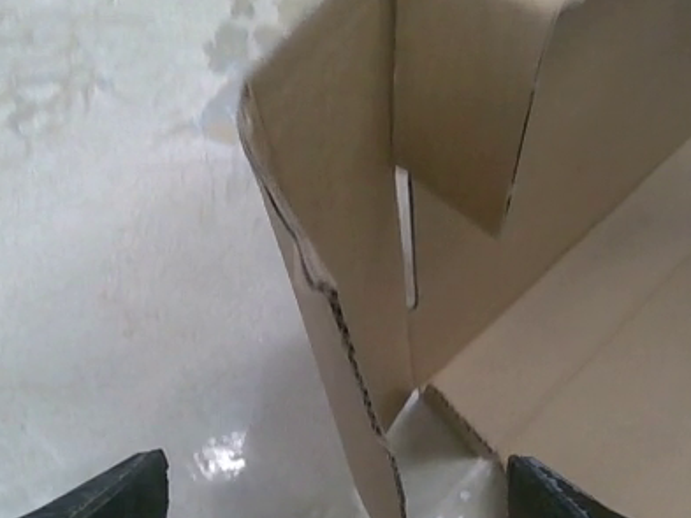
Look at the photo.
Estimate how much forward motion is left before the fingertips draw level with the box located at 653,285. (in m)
0.090 meters
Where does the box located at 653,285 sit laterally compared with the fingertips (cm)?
Right: 10.2 centimeters
